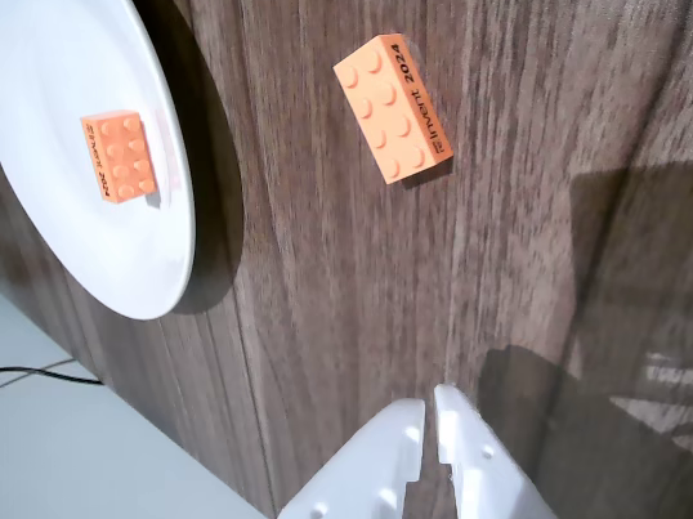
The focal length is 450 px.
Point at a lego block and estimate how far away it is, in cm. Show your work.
Position in the image: (379, 77)
Edge pixels: (365, 46), (421, 170)
Apparent size = √((421 − 365)² + (170 − 46)²) = 136 px
Actual size ≈ 3.4 cm
Distance = focal length × actual size ÷ apparent size = 450 × 3.4 ÷ 136 = 11.2 cm
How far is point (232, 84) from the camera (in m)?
0.166
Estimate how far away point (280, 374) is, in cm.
21.9
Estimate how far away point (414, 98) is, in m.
0.115
